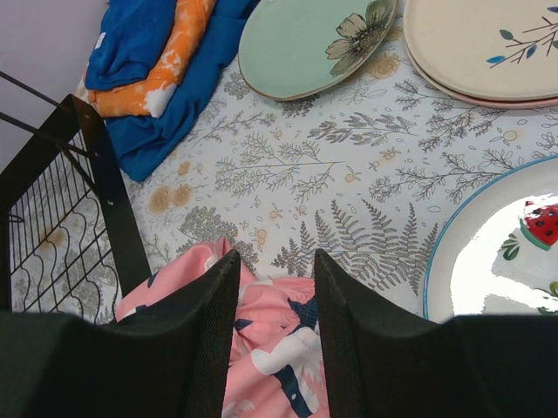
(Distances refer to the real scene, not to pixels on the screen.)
Distance (the spot at x=16, y=264, the spot at x=83, y=50) - 468 mm
greater camera distance (the spot at x=83, y=50, the spot at x=445, y=227) - the spot at x=83, y=50
which farther the spot at x=16, y=264 vs the spot at x=527, y=206 - the spot at x=16, y=264
